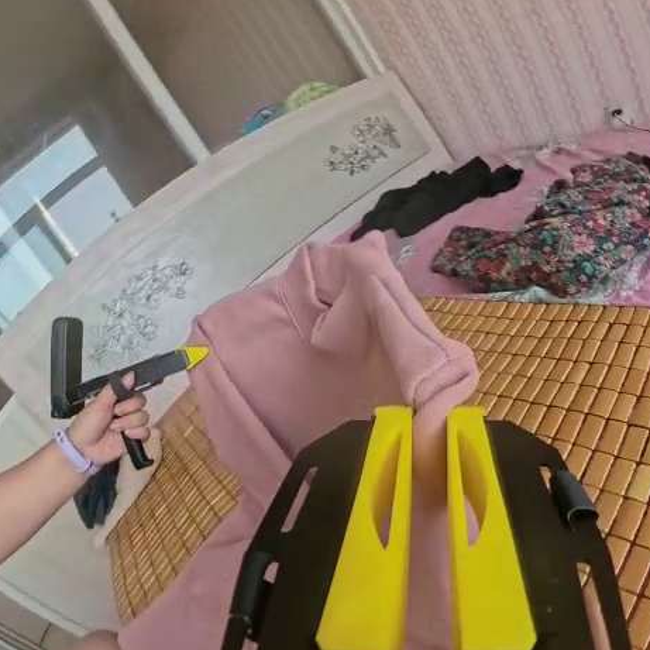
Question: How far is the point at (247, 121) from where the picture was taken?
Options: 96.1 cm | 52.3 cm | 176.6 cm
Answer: 176.6 cm

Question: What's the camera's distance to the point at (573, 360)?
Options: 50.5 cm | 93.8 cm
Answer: 50.5 cm

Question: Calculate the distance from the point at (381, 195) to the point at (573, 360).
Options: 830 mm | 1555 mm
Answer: 1555 mm

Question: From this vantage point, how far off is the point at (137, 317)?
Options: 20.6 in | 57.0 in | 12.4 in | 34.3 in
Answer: 57.0 in

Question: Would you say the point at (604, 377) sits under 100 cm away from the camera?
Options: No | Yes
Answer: Yes

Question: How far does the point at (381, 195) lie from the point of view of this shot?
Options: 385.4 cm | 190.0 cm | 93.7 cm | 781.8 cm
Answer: 190.0 cm

